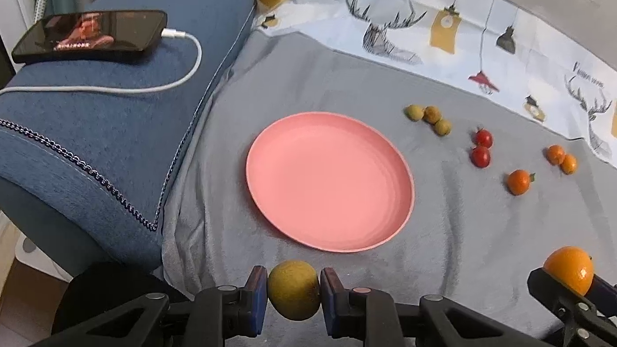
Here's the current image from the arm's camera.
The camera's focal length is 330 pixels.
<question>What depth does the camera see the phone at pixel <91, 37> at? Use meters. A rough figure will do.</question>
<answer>0.24 m</answer>
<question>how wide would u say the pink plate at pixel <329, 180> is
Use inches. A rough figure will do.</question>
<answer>8 in</answer>
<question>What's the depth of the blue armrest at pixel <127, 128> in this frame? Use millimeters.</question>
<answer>246 mm</answer>
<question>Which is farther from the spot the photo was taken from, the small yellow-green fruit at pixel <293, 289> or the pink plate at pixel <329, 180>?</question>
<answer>the pink plate</answer>
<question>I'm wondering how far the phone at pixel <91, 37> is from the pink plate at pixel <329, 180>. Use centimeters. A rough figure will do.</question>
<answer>31 cm</answer>
